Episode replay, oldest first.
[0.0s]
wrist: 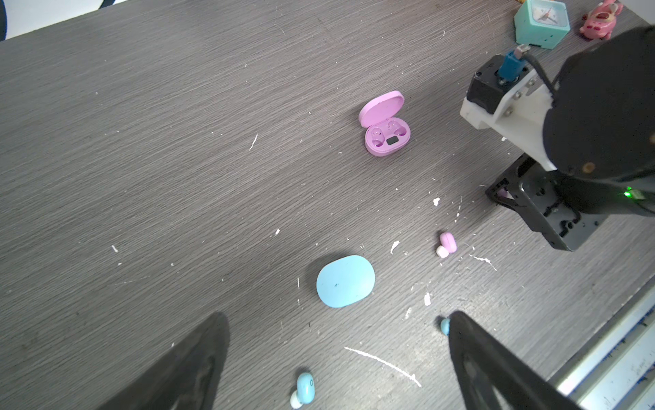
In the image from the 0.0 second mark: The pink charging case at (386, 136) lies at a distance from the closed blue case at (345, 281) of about 0.168m.
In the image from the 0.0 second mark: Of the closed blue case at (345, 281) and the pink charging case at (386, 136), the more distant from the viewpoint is the pink charging case.
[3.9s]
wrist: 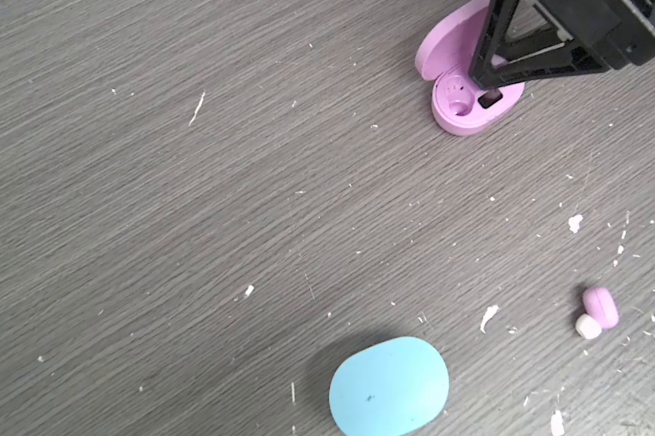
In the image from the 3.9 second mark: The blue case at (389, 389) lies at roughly 0.210m from the camera.
